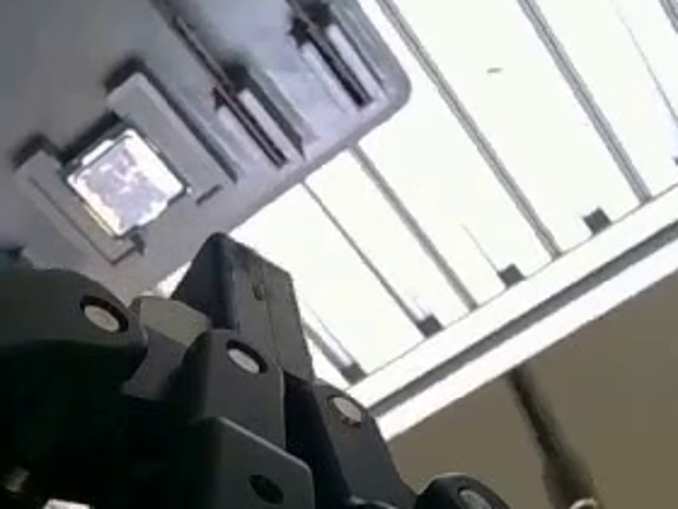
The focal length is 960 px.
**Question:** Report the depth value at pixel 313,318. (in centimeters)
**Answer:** Somewhere near 41 centimeters.

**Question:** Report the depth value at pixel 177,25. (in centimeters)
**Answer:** Somewhere near 34 centimeters.

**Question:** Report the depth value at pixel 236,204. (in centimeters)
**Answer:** Somewhere near 37 centimeters.

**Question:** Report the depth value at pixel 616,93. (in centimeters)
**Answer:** Somewhere near 38 centimeters.

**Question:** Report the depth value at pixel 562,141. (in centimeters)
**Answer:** Somewhere near 39 centimeters.

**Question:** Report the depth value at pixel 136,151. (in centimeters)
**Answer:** Somewhere near 35 centimeters.

